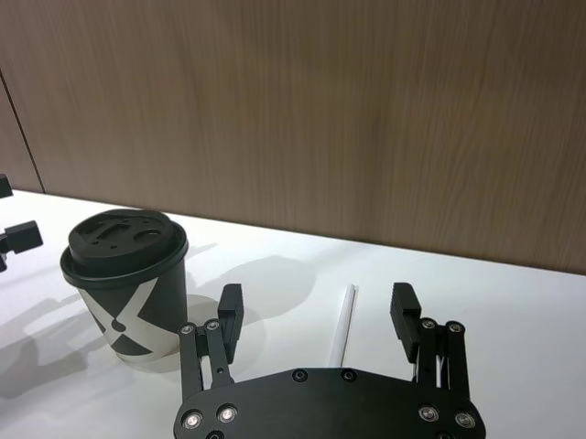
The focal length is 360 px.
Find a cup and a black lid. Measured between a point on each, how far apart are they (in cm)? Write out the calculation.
Cup: pixel (123, 260), depth: about 24.3 cm
Black lid: pixel (121, 241), depth: about 25.9 cm
Offset in the image plane: about 1.5 cm
Depth offset = 25.9 - 24.3 = 1.6 cm
Distance = sqrt(offset in the image plane^2 + depth offset^2) = sqrt(1.5^2 + 1.6^2) = 2.2 cm
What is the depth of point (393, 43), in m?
0.335
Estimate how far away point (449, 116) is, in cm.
34.7
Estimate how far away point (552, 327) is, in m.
0.315
